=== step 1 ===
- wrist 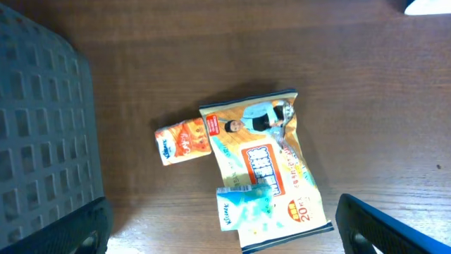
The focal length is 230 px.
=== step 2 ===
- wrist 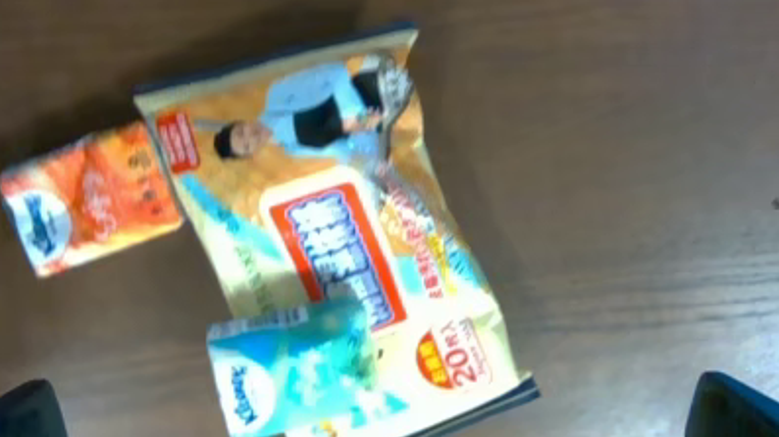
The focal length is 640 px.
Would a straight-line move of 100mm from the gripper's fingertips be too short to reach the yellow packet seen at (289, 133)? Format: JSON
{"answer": true}
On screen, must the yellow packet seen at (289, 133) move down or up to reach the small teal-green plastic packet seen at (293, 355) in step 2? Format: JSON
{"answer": "down"}
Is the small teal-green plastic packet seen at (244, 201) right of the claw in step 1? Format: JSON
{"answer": true}
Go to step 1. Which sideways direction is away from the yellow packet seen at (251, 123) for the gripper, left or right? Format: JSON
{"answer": "left"}
